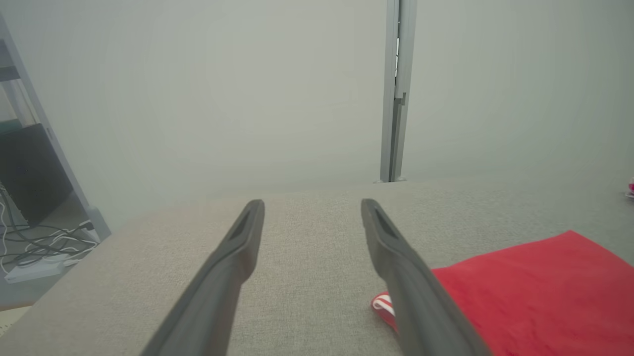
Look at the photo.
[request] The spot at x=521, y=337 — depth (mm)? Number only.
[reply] 165
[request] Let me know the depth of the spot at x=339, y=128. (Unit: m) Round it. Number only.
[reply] 0.70
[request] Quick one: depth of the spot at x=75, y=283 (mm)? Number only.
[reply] 292
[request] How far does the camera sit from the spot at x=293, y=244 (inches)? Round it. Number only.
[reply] 12
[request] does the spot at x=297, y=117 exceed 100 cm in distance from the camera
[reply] no
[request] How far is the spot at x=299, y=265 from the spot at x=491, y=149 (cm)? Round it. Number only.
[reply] 77
